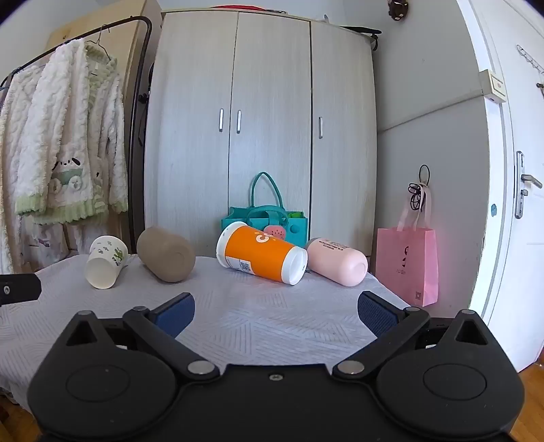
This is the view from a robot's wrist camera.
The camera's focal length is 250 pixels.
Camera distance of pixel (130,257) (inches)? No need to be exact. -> About 18 in
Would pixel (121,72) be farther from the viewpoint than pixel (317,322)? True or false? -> True
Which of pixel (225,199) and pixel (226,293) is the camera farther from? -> Pixel (225,199)
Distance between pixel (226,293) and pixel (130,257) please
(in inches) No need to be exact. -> About 10 in
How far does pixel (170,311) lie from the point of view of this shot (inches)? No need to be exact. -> About 4 in
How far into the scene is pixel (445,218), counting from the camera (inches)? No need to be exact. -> About 28 in
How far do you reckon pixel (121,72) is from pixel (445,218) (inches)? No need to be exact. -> About 58 in
